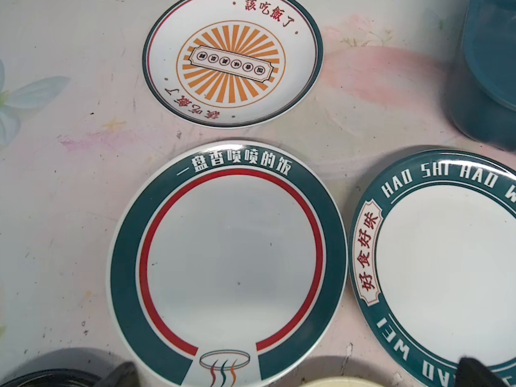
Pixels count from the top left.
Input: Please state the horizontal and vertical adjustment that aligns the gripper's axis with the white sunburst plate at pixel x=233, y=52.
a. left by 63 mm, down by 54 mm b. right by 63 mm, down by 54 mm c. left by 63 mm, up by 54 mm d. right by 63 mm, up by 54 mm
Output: c
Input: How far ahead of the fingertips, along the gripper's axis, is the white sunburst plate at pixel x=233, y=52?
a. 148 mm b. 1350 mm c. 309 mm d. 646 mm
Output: c
